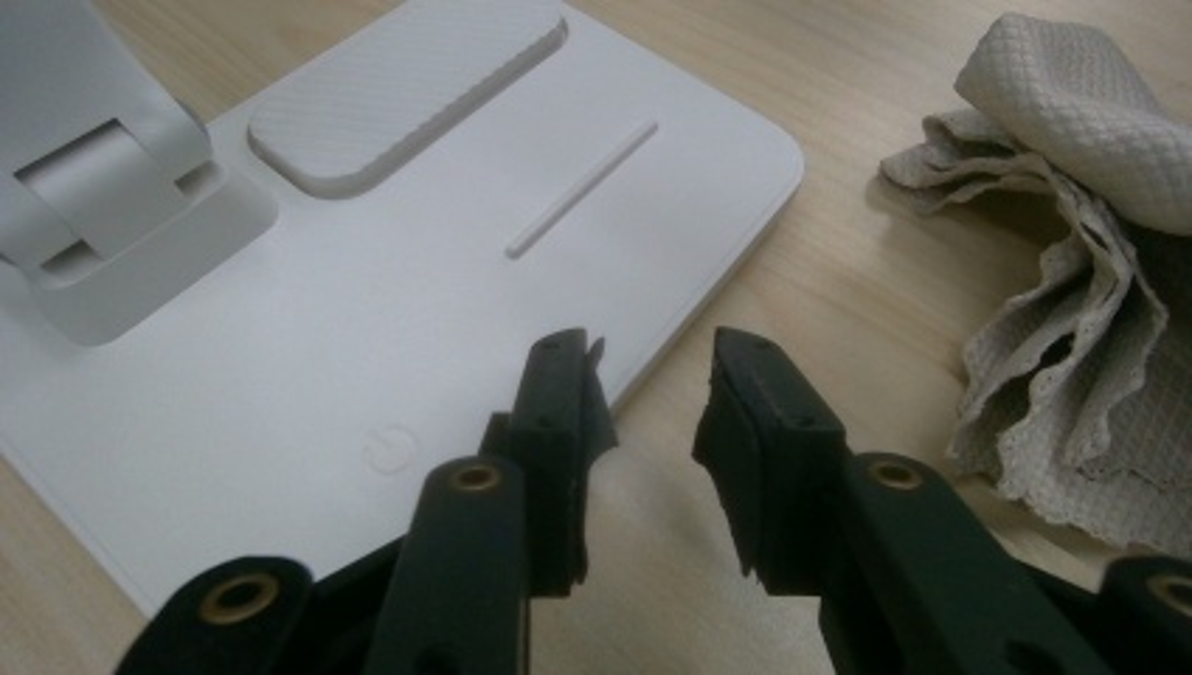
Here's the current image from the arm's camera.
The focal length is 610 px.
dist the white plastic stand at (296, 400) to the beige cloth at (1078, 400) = 15.5 centimeters
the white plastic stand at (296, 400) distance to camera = 11.7 centimeters
